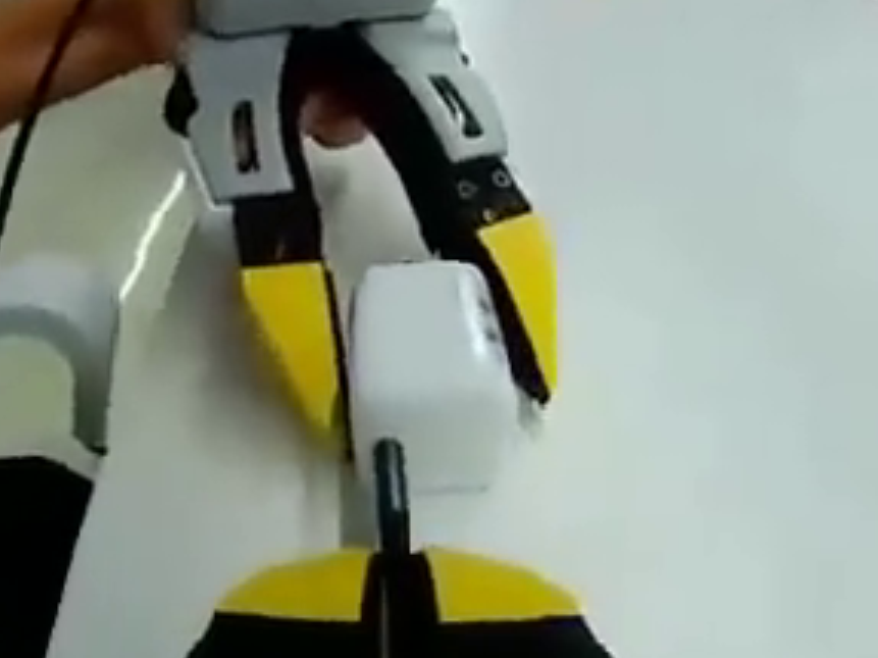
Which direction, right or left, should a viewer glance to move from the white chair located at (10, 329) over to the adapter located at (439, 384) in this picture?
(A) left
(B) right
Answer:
B
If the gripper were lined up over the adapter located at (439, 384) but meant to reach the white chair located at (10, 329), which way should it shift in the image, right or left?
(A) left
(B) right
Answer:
A
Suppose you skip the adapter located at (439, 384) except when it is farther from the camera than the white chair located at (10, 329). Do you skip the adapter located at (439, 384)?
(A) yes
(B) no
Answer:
A
